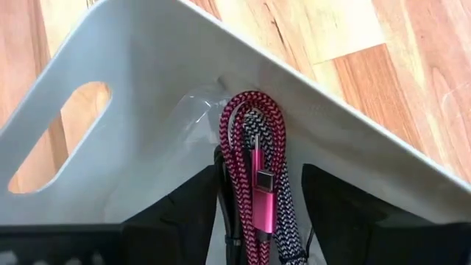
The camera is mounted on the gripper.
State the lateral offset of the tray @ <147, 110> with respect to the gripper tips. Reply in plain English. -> To be in line with the tray @ <147, 110>, the fingertips should slide 75 millimetres left.
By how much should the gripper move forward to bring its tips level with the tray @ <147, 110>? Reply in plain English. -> The fingertips would come level with the tray @ <147, 110> after a forward move of 66 millimetres.
